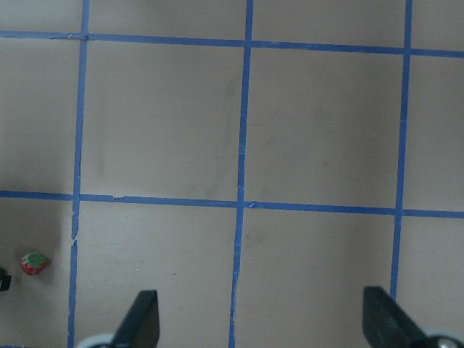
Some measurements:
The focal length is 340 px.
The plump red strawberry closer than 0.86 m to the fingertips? Yes
